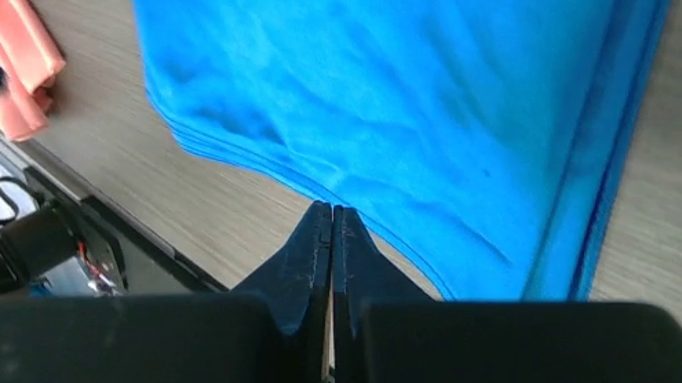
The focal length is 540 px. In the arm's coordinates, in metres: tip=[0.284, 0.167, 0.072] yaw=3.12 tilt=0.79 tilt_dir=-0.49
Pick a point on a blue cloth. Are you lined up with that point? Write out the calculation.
Blue cloth: pixel (401, 18)
Spot straight below the gripper: (445, 139)
Gap right in the image ≈ -0.021 m
Gap up in the image ≈ 0.038 m
Image right, in the arm's axes = (cos(yaw), sin(yaw)) = (cos(3.12), sin(3.12)) = (-1.000, 0.022)
Image up, in the arm's axes = (-sin(yaw), cos(yaw)) = (-0.022, -1.000)
Move = gap right × image right + gap up × image up = -0.021 × (-1.000, 0.022) + 0.038 × (-0.022, -1.000) = (0.020, -0.038) m
Target = tip + move = (0.284, 0.167) + (0.020, -0.038) = (0.304, 0.129) m
Distance to move = √(0.020² + (-0.038)²) = 0.043 m
Lined up (within 0.02 m)? 0.043 ≥ 0.02, so no
